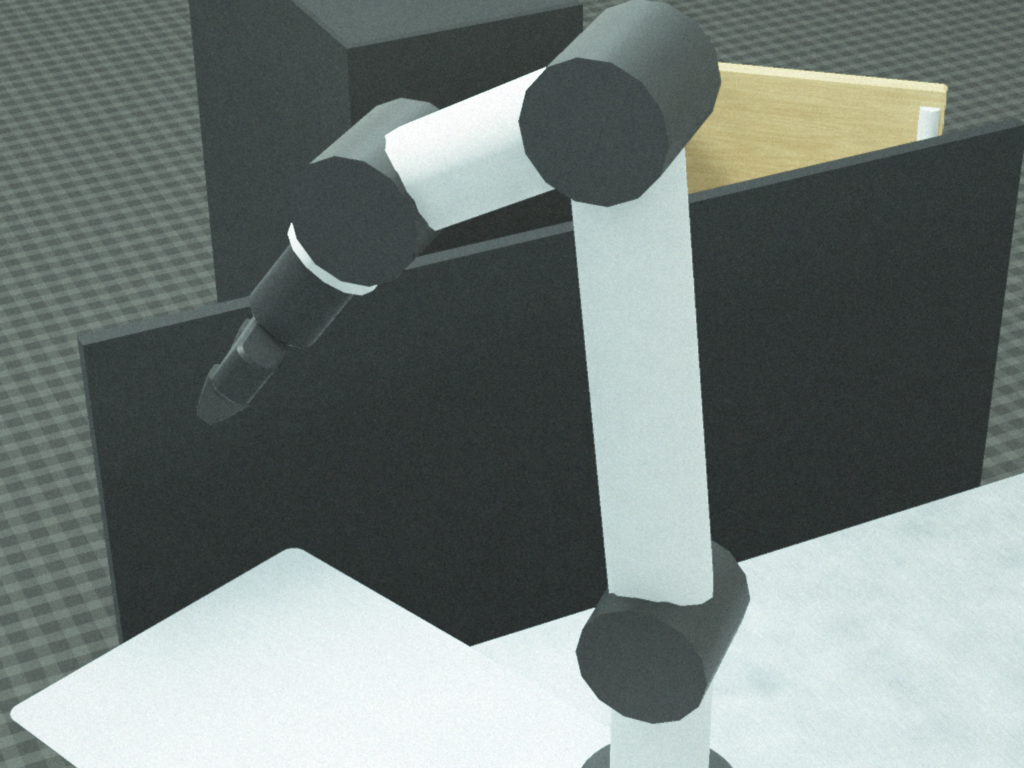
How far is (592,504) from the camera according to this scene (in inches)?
90.53

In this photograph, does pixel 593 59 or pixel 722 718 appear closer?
pixel 593 59

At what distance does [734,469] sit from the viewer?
2374 mm

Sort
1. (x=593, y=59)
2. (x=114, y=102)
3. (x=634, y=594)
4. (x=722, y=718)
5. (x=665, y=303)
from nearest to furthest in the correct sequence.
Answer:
(x=593, y=59) < (x=665, y=303) < (x=634, y=594) < (x=722, y=718) < (x=114, y=102)

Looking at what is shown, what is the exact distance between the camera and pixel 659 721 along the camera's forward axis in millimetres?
1516

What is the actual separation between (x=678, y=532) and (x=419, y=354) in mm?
684

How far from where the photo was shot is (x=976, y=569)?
75.95 inches

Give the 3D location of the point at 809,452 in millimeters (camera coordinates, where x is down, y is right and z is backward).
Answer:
(81, 352, -2417)

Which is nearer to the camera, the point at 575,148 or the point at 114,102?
the point at 575,148

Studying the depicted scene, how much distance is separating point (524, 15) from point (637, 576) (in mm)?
1217

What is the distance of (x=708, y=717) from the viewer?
1.566 meters

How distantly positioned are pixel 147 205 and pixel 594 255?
3276 mm

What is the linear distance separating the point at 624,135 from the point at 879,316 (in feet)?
3.727

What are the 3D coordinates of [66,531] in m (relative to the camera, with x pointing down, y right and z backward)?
(0.248, -0.750, -3.439)

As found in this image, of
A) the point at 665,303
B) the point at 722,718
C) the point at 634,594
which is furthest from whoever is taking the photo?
the point at 722,718

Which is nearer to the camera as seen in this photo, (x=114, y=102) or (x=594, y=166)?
(x=594, y=166)

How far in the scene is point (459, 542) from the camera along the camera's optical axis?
2.237m

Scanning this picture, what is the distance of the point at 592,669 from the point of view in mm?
1517

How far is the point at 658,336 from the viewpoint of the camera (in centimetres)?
138.2

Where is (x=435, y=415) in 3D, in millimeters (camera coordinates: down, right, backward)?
(33, -80, -2141)

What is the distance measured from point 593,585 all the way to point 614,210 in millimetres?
1079

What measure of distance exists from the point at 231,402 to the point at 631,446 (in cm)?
31.1

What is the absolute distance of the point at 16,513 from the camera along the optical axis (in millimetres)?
3486
